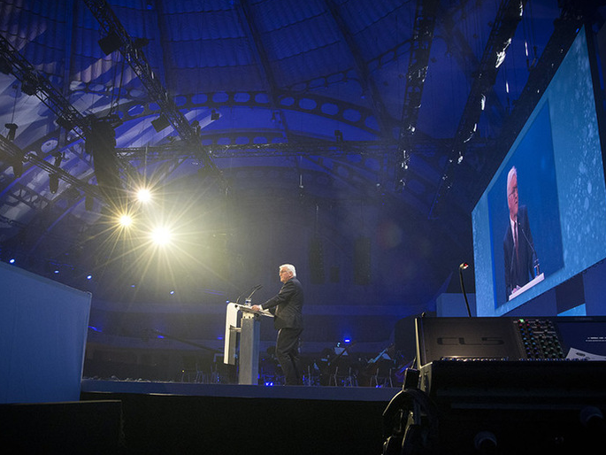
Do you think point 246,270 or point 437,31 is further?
point 246,270

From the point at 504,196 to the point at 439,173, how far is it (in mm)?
6306

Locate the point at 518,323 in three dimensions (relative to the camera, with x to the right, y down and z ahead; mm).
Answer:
(853, 381, 1977)

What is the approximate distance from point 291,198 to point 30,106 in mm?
7659

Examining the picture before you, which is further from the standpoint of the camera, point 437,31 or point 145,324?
point 145,324

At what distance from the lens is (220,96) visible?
11.0m

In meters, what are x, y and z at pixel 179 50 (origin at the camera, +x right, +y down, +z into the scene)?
(-2.52, -3.59, 10.11)

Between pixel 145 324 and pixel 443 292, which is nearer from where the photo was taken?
pixel 443 292

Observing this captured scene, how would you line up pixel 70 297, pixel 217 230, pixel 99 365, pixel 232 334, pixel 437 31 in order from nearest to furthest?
1. pixel 70 297
2. pixel 232 334
3. pixel 437 31
4. pixel 99 365
5. pixel 217 230

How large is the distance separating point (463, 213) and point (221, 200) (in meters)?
6.61

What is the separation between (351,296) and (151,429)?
13.0 meters

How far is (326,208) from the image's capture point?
15383 millimetres

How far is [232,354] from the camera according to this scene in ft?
16.2

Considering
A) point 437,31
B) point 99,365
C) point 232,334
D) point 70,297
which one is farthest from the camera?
point 99,365

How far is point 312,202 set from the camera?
15.3 metres

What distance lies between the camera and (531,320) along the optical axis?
199 centimetres

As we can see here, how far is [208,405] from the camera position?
2556 mm

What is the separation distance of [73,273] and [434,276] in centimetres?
1095

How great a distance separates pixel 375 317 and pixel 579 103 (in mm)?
12283

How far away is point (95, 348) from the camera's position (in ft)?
51.0

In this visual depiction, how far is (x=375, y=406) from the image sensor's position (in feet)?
7.86

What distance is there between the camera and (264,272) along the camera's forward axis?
15573mm

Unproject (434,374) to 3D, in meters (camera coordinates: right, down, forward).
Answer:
(0.37, 0.42, 1.40)
